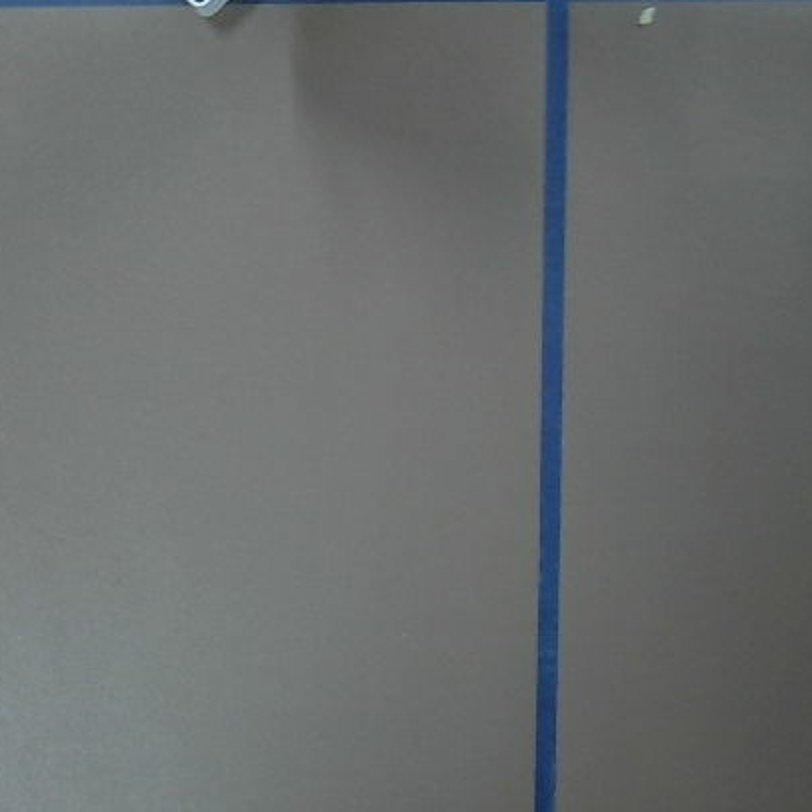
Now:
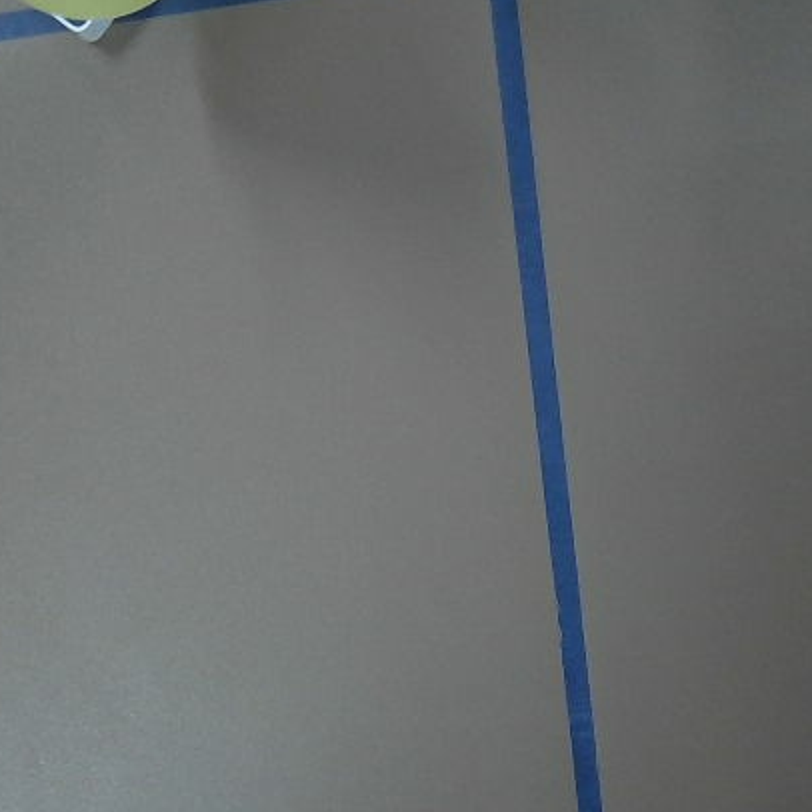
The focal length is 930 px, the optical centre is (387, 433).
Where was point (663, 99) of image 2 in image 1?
[681, 129]
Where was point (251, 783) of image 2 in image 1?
[251, 677]
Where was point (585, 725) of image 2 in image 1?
[550, 660]
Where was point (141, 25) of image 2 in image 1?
[250, 8]
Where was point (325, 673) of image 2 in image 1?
[329, 586]
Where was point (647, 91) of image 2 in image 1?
[668, 121]
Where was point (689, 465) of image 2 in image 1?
[666, 443]
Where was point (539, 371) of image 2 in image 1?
[548, 346]
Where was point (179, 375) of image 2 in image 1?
[239, 309]
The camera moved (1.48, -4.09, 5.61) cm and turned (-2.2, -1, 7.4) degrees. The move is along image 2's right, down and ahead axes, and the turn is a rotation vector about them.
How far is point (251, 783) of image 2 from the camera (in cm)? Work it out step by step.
In image 1: (251, 677)
Lens distortion: small
Corrected for the turn = (251, 677) rotated by (2.2, 1, -7.4) degrees = (299, 653)
Shift in y = 653 - 783 = -130 px
Pixels from centre = 653 - 433 = 220 px
Depth = (focal length · move down - pixels from centre · move ahead) / shift = (930 · (-4.09) - 220 · 5.61) / (-130) = (-3803.7 - 1234.2) / (-130) = -5037.9 / (-130) = 38.8 cm
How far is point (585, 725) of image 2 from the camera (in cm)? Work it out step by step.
In image 1: (550, 660)
Lens distortion: small
Corrected for the turn = (550, 660) rotated by (2.2, 1, -7.4) degrees = (591, 600)
Shift in y = 600 - 725 = -125 px
Pixels from centre = 600 - 433 = 167 px
Depth = (focal length · move down - pixels from centre · move ahead) / shift = (930 · (-4.09) - 167 · 5.61) / (-125) = (-3803.7 - 936.87) / (-125) = -4740.57 / (-125) = 37.9 cm
